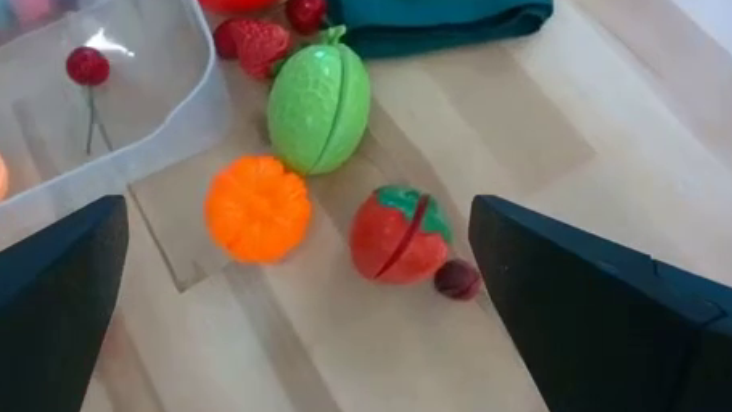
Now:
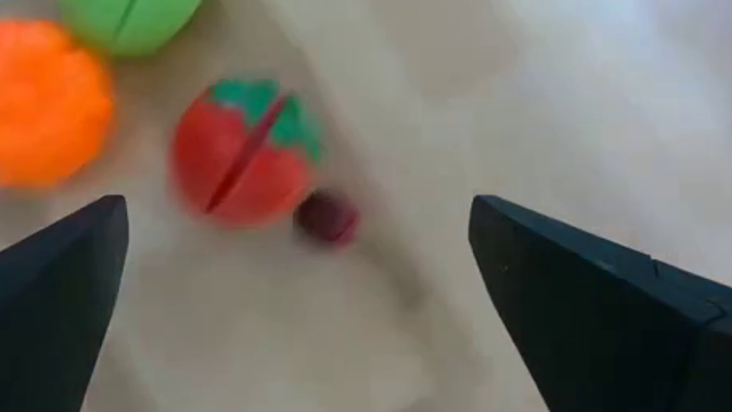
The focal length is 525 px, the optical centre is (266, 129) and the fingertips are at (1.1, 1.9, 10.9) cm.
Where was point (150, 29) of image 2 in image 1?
[336, 156]
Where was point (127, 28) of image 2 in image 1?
[324, 157]
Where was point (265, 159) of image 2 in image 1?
[417, 241]
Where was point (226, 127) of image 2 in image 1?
[390, 220]
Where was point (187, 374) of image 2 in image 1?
[365, 389]
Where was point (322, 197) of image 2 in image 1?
[452, 266]
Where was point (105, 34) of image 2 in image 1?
[309, 162]
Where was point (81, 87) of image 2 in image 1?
[296, 197]
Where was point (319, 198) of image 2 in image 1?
[449, 267]
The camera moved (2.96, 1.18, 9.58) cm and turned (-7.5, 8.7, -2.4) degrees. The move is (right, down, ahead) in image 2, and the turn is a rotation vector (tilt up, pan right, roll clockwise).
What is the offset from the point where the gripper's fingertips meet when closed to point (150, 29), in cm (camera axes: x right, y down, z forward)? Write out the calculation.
Same point in image 1: (336, 156)
Lens distortion: small
Corrected for the turn = (336, 156) rotated by (7.5, -8.7, 2.4) degrees = (256, 88)
Disparity in x = 256 - 150 = 106 px
Pixels from centre = 256 - 266 = -10 px
Depth = (focal length × move right - pixels from centre × move ahead) / disparity = (525 × 2.96 - (-10) × 9.58) / 106 = (1554 - (-95.8)) / 106 = 1649.8 / 106 = 15.6 cm
Right of the camera = (x - centre x) × depth / focal length = (150 - 266) × 15.6 / 525 = -3.4 cm
Down from the camera = (y - centre y) × depth / focal length = (29 - 129) × 15.6 / 525 = -3.0 cm
Offset = (right, down, depth) - fingertips = (-3.4, -3.0, 15.6) - (1.1, 1.9, 10.9) = (-4.5, -4.9, 4.7) cm
Between the fingers? no
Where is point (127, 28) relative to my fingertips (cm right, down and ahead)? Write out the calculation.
Same point in image 1: (324, 157)
Lens distortion: small
Corrected for the turn = (324, 157) rotated by (7.5, -8.7, 2.4) degrees = (244, 89)
Disparity in x = 244 - 127 = 117 px
Pixels from centre = 244 - 266 = -22 px
Depth = (focal length × move right - pixels from centre × move ahead) / disparity = (525 × 2.96 - (-22) × 9.58) / 117 = (1554 - (-210.76)) / 117 = 1764.76 / 117 = 15.1 cm
Right of the camera = (x - centre x) × depth / focal length = (127 - 266) × 15.1 / 525 = -4.0 cm
Down from the camera = (y - centre y) × depth / focal length = (28 - 129) × 15.1 / 525 = -2.9 cm
Offset = (right, down, depth) - fingertips = (-4.0, -2.9, 15.1) - (1.1, 1.9, 10.9) = (-5.1, -4.8, 4.2) cm
Between the fingers? no
